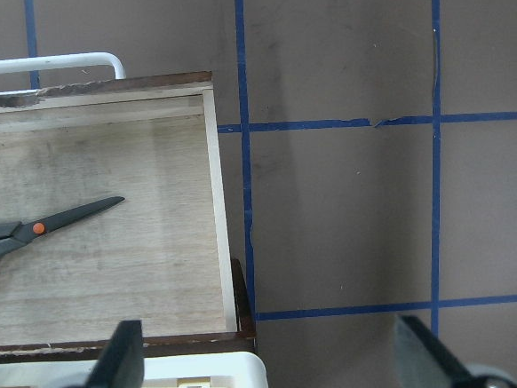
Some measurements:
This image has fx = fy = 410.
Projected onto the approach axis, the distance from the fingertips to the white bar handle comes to 0.206 meters.
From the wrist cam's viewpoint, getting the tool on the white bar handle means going up.
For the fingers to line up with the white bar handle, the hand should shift 0.134 meters to the left.
